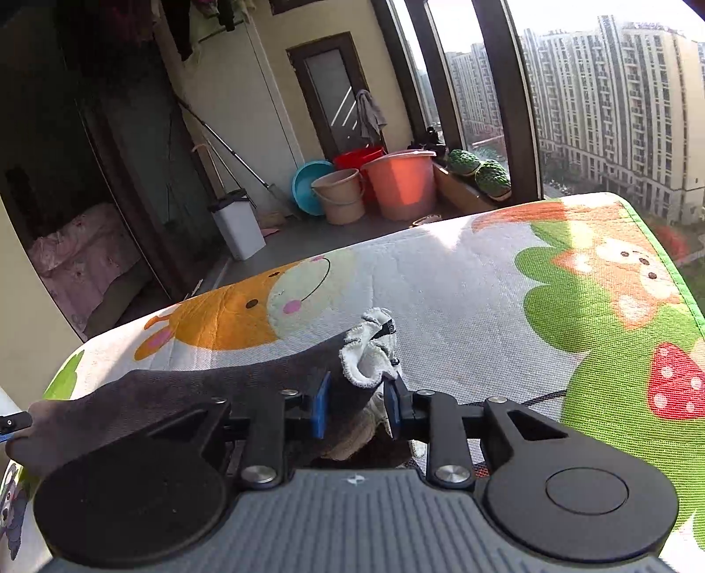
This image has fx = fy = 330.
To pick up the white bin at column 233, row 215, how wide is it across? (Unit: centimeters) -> Approximately 21.5 cm.
